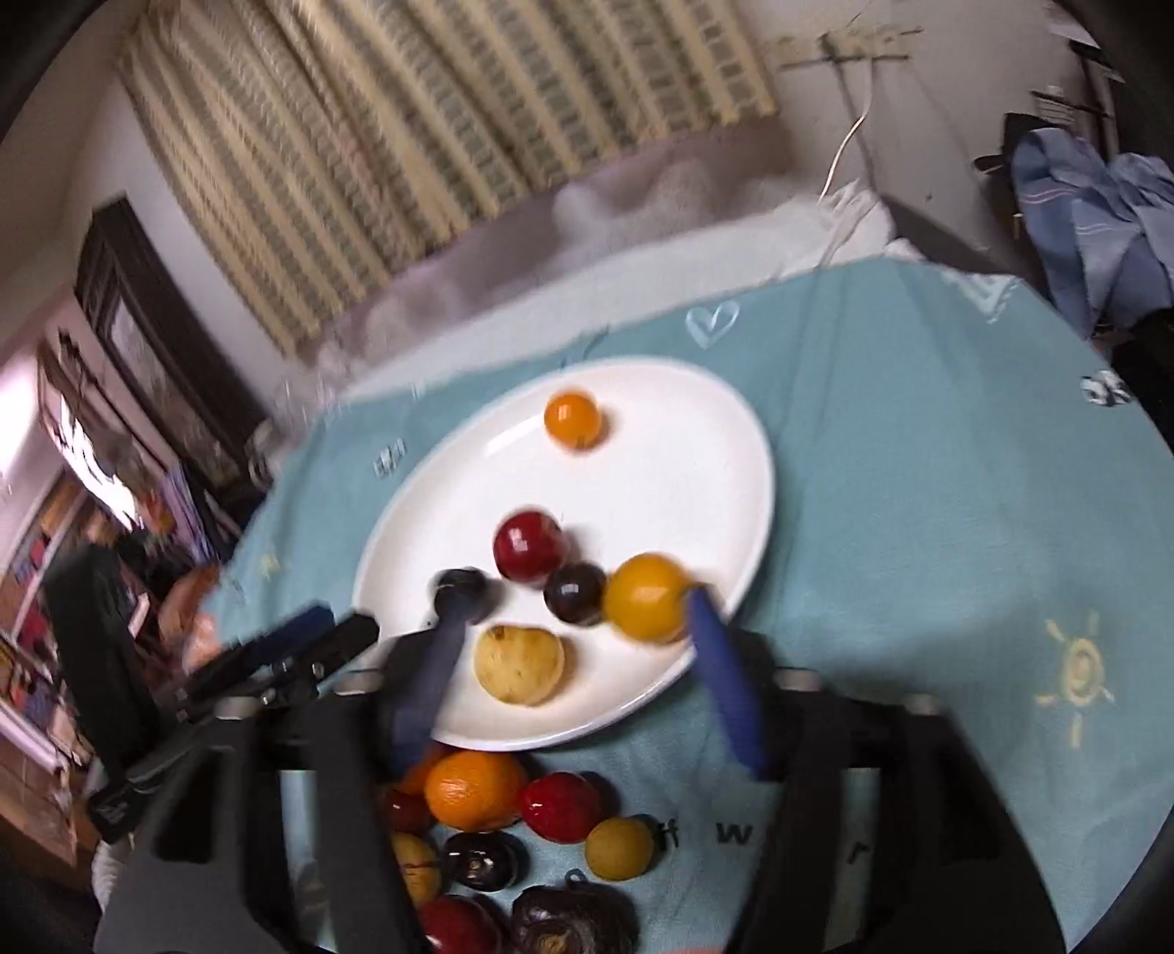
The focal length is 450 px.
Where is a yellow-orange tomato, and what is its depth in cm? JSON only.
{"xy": [572, 419], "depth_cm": 28.5}
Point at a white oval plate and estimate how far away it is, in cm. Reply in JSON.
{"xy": [679, 478], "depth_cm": 24.6}
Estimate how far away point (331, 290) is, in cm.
101.7
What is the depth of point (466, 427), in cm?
33.7
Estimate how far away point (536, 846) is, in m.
0.14
